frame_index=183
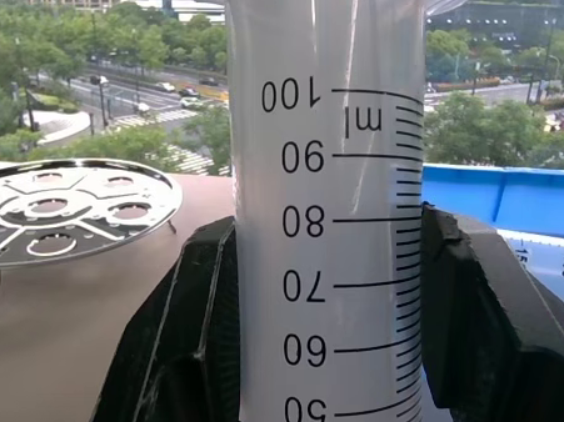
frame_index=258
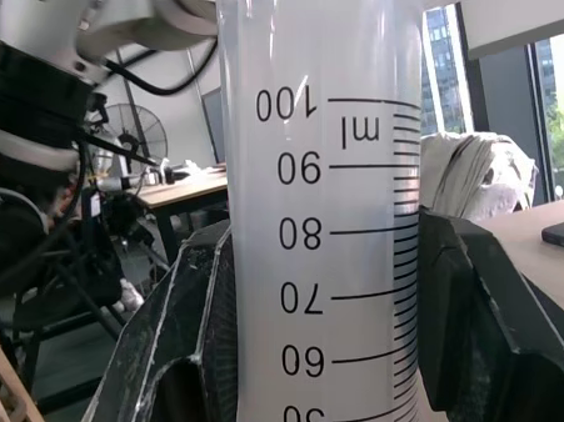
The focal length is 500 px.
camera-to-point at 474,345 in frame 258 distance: 6.6 centimetres
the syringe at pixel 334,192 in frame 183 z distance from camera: 7.7 centimetres
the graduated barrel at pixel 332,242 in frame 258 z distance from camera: 7.6 centimetres
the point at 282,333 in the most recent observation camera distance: 8.0 centimetres
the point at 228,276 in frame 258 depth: 7.8 centimetres
